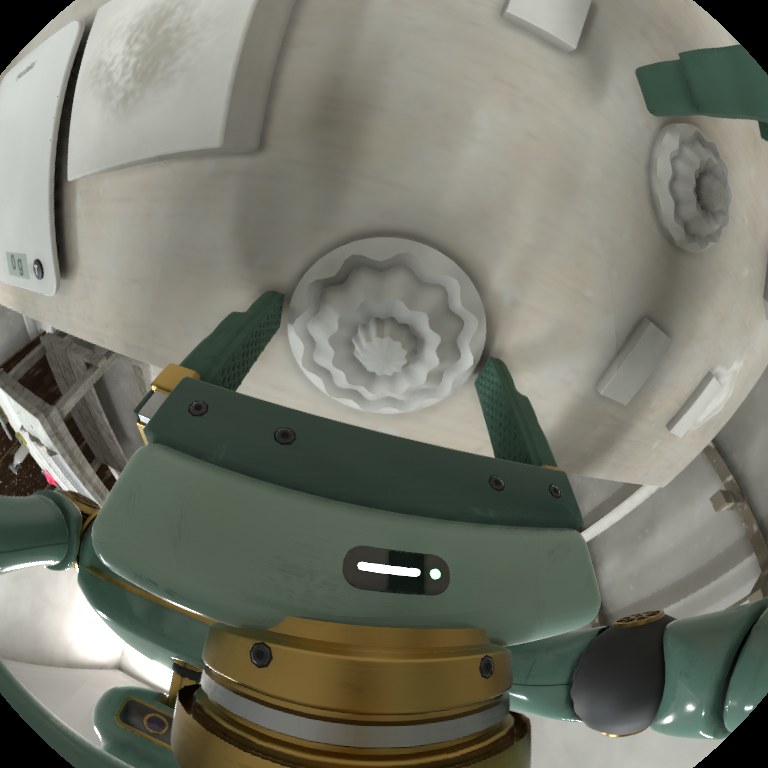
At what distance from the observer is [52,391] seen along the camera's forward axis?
132.8 centimetres

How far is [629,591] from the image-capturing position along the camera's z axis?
0.74 meters

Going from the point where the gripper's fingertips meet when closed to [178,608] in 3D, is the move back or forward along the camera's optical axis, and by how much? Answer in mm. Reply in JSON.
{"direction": "forward", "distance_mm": 44}

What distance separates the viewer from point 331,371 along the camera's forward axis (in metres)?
0.16

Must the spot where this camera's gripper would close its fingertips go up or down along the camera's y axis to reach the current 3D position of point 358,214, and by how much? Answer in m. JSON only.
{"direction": "up", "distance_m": 0.054}

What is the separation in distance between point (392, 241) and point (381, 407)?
0.306ft

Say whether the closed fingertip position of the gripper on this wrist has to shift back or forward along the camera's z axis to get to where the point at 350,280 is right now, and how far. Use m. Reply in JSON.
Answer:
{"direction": "back", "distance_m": 0.022}

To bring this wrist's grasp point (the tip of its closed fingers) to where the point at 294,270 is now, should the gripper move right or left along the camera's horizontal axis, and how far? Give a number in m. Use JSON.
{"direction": "left", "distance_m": 0.046}

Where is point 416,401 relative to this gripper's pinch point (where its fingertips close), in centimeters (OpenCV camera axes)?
(1.8, 3.3, 1.9)

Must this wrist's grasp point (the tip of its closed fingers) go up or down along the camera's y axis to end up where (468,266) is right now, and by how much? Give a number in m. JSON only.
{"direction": "up", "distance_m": 0.034}

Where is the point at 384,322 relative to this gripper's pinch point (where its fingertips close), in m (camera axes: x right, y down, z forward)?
(-0.001, -0.006, -0.016)

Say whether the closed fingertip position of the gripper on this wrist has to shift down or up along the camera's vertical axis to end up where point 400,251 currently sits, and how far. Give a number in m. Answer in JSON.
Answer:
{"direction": "up", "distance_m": 0.034}

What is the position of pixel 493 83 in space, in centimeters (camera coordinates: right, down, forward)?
(4.7, -12.9, 7.4)

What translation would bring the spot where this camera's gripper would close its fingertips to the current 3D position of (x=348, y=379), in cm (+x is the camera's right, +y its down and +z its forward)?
(-2.0, 2.0, 0.2)

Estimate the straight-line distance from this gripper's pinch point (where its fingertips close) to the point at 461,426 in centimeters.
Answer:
8.6

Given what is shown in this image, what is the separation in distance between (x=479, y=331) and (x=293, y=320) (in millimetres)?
93

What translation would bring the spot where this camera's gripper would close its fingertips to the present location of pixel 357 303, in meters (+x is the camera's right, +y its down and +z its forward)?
(-0.013, -0.013, -0.023)

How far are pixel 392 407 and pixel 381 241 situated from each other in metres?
0.09

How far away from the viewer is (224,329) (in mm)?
100

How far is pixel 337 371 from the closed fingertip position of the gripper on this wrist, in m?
0.03
